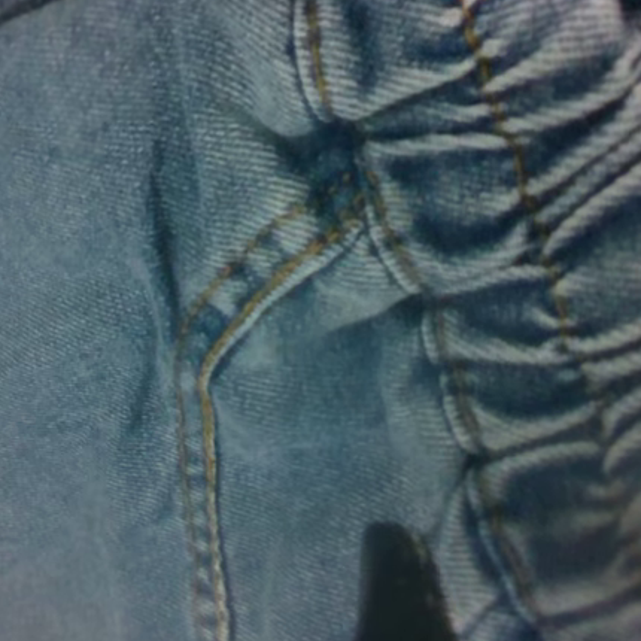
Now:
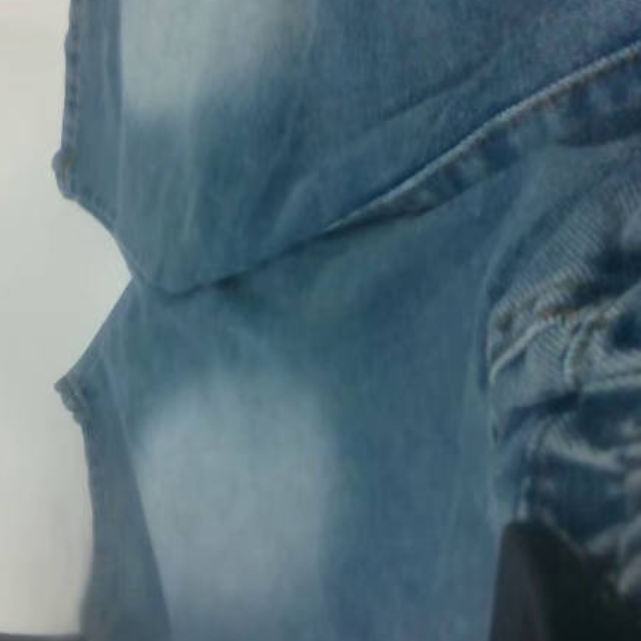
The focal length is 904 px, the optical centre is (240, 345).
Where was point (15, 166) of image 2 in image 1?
out of view
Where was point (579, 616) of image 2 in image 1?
on the gripper
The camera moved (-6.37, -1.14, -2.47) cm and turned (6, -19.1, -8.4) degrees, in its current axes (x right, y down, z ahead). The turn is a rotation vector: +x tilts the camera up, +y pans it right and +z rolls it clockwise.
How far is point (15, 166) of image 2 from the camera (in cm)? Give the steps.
In image 1: out of view, so can't triangulate
Estimated depth ≈ 64.2 cm
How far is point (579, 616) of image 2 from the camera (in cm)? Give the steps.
In image 1: it moves with the camera, so can't triangulate
Estimated depth ≈ 10.3 cm
